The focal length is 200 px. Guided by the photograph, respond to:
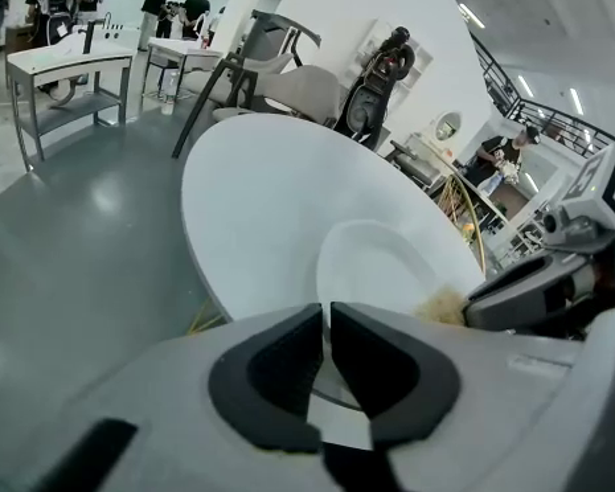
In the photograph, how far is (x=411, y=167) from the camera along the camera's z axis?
0.887 m

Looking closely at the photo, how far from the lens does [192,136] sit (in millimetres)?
1206

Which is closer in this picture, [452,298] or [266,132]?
[452,298]

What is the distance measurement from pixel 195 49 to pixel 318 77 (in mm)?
1383

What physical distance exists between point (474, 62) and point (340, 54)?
234.2 cm

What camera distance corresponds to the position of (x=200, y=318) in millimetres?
647

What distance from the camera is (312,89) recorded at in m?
0.867

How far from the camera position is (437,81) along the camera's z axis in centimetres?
211.2

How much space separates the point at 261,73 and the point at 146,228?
36.43 inches

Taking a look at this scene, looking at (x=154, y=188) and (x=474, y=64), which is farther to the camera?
(x=474, y=64)

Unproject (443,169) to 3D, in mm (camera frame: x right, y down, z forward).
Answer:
(2637, -1390, 3168)

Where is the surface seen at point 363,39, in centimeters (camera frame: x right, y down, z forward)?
(75.5, -288.4, 182.8)

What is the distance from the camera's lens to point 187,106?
4.596 feet

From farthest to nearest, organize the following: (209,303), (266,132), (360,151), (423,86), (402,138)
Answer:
(402,138) → (423,86) → (209,303) → (360,151) → (266,132)

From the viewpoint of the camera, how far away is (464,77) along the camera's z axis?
6.495 ft

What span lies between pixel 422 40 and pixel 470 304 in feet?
12.196

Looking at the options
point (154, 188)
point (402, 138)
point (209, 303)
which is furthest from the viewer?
point (402, 138)

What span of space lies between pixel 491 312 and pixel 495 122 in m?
6.969

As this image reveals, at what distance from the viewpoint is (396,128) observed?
280.0 cm

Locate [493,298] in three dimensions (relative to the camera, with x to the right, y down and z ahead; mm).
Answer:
(140, 47, 119)

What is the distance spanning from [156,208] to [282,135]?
84.1 centimetres

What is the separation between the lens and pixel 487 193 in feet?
3.333

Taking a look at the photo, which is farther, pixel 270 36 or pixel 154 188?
pixel 270 36
